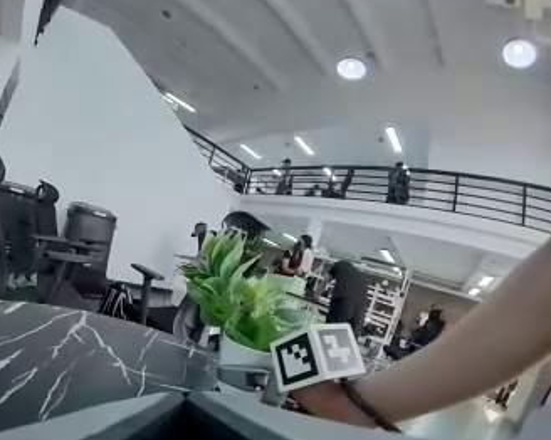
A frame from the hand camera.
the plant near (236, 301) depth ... 38 cm.
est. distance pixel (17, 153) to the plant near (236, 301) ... 327 cm.
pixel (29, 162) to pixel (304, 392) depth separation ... 179 cm.
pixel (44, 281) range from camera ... 103 cm.
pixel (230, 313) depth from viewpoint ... 37 cm.
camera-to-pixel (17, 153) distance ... 191 cm.
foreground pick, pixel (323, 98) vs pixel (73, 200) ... Pixel (73, 200).
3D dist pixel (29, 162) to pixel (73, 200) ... 71 cm.
